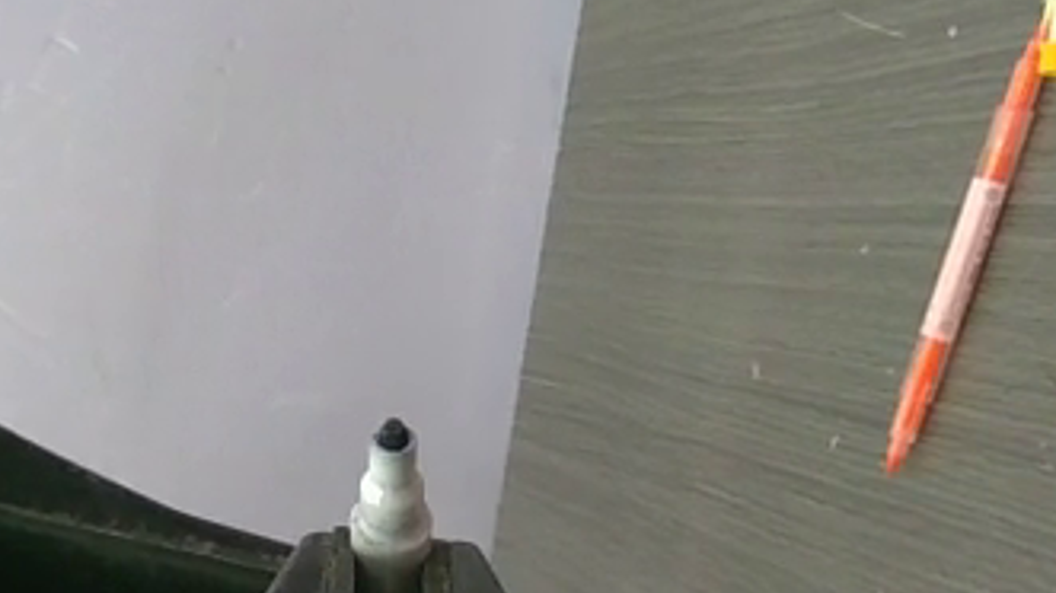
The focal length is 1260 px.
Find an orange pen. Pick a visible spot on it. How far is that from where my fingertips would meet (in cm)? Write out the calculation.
Where the fingertips would meet: at (392, 566), depth ≈ 14.9 cm
Orange pen: at (1019, 106), depth ≈ 35.4 cm
Ahead = object depth − fingertip depth = 35.4 − 14.9 = 20.5 cm
Right of the fingertips ≈ 17.5 cm
Down from the fingertips ≈ -10.6 cm
Distance = √(ahead² + right² + down²) = √(20.5² + 17.5² + (-10.6)²) = 29.0 cm
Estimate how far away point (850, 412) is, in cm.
41.9
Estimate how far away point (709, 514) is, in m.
0.494
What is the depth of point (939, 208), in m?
0.389
